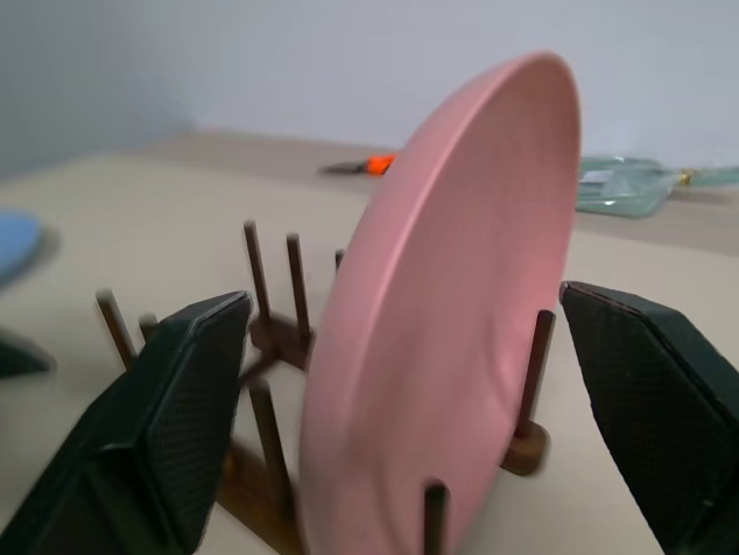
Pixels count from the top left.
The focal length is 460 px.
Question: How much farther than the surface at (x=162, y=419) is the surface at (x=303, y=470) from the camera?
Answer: 33 mm.

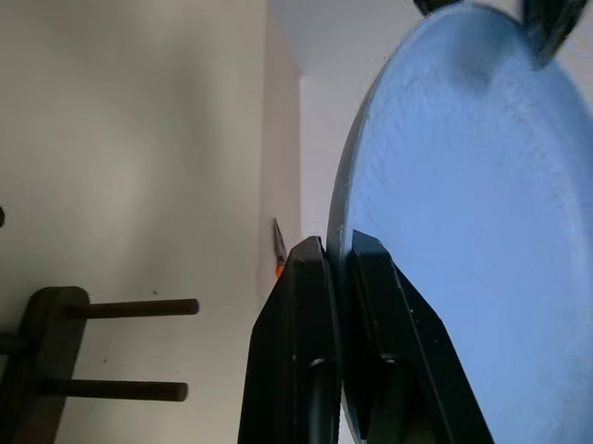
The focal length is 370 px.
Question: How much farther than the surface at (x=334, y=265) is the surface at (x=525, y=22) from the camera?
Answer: 69 mm.

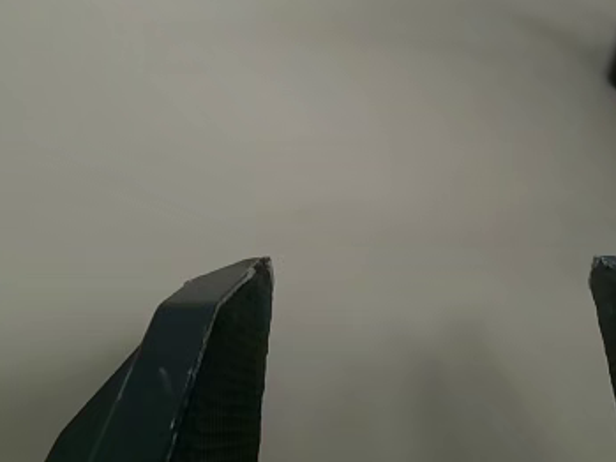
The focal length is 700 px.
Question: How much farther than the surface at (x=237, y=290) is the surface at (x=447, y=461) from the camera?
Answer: 25 mm.

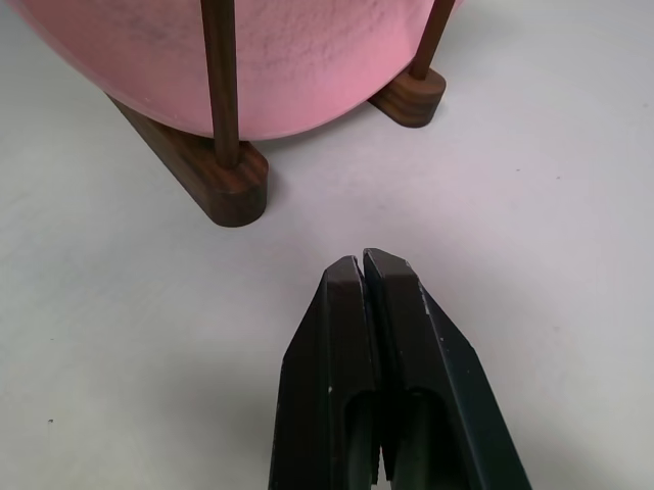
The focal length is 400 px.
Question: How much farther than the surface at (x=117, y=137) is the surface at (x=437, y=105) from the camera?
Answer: 25 mm.

